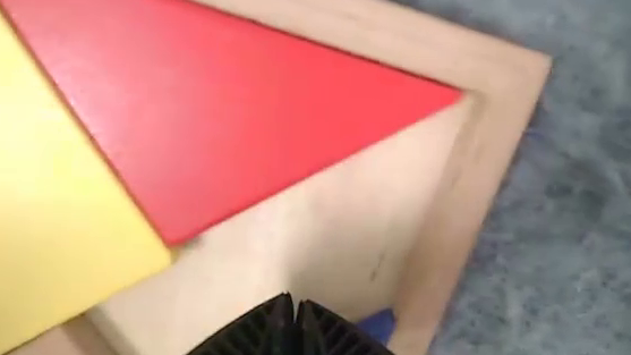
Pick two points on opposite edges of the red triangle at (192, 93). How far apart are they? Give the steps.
Actual size ≈ 4.4 cm
Endpoints: (150, 222), (219, 13)
Apparent size = √((219 - 150)² + (222 - 13)²) = 220 px
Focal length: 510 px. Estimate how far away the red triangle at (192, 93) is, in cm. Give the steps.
Distance = focal length · actual size / apparent size = 510 · 4.4 / 220 = 10.2 cm
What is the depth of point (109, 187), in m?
0.105
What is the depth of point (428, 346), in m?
0.121
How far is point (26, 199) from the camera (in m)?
0.106
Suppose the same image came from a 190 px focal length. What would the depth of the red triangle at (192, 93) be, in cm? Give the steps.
Distance = focal length · actual size / apparent size = 190 · 4.4 / 220 = 3.8 cm
